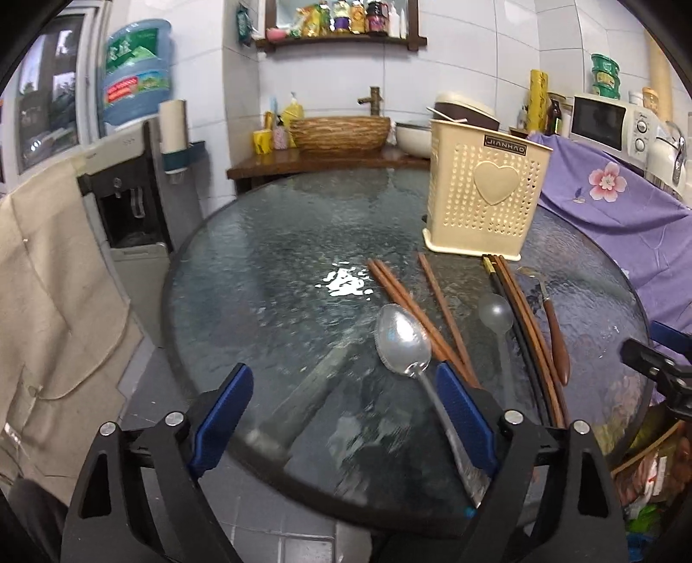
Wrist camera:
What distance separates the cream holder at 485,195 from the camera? 25.2 cm
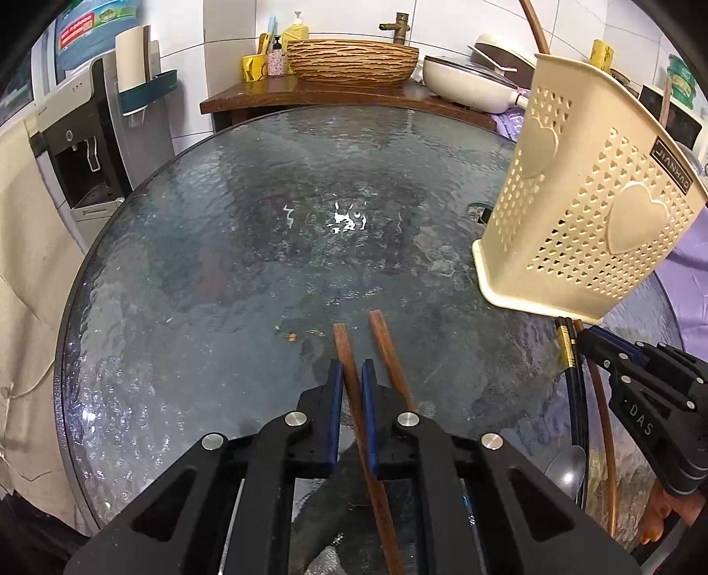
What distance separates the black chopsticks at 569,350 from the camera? 14.0 cm
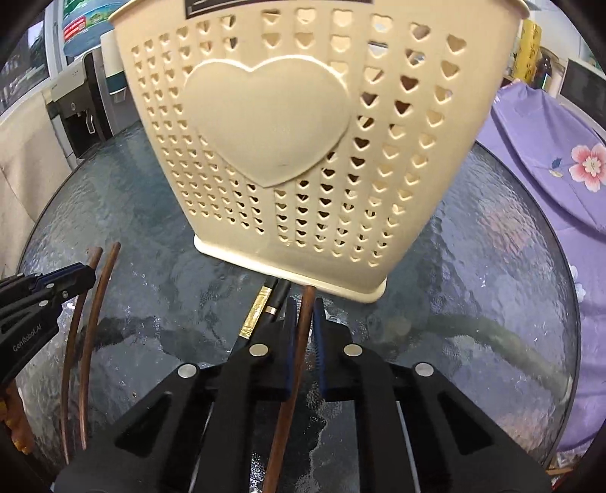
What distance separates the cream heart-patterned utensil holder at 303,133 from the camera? 6.1 cm
